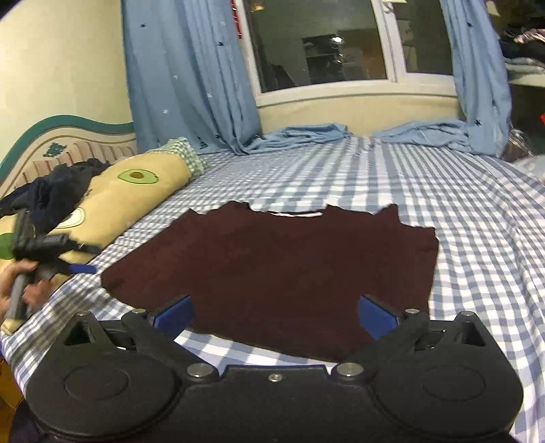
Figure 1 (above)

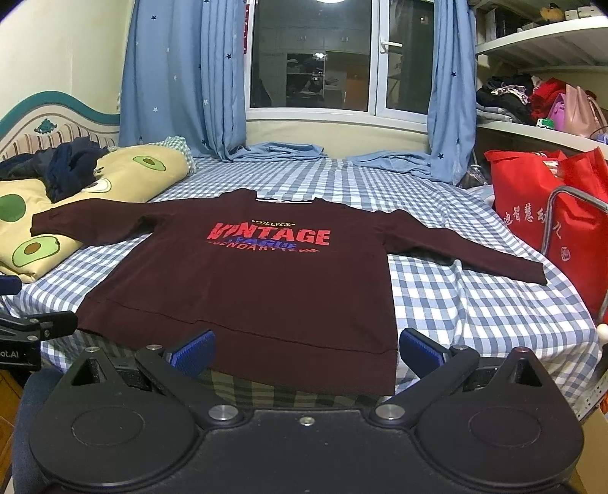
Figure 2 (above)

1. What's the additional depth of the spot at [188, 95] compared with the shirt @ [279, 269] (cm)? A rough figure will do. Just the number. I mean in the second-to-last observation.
91
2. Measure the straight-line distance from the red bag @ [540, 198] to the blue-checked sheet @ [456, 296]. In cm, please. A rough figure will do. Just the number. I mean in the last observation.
44
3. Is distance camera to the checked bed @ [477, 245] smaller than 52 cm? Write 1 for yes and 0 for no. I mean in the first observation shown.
1
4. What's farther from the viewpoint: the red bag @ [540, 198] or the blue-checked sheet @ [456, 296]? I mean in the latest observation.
red bag
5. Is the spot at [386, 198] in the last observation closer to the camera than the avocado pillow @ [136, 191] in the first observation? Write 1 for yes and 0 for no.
0
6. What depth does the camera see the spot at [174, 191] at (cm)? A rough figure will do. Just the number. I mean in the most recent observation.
98
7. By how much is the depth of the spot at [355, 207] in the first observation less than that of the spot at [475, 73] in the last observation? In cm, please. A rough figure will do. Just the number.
56
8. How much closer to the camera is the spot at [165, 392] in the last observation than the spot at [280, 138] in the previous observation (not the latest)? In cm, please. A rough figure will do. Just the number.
122
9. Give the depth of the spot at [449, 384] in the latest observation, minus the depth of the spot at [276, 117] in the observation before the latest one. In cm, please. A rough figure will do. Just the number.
-128
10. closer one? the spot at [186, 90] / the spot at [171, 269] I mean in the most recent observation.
spot at [171, 269]
